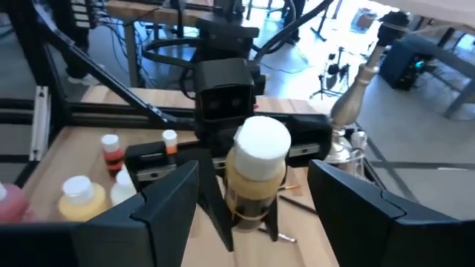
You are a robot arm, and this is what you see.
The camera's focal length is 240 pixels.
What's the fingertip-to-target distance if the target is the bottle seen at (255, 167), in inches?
I estimate 0.2 in.
